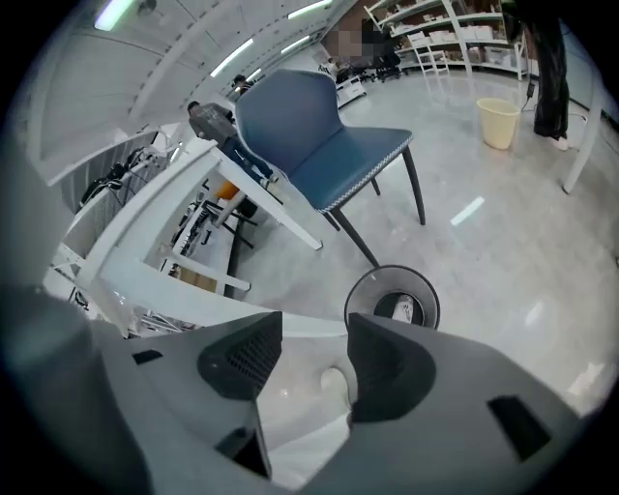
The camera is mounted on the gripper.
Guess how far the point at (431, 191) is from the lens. It's about 0.650 metres away.
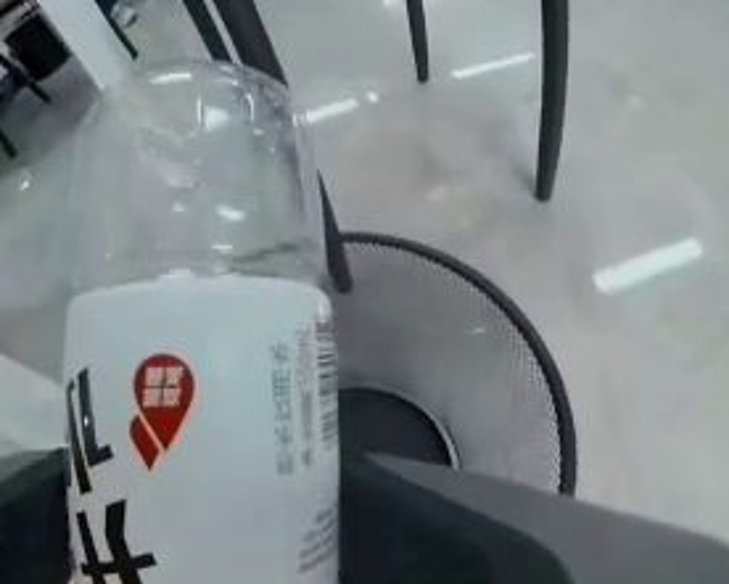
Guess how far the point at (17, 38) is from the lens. It's about 1.141 metres away.
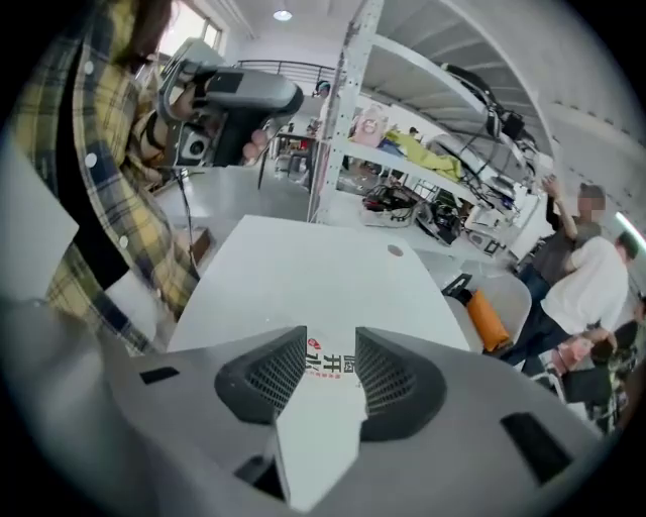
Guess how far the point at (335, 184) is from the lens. It's about 0.570 metres away.
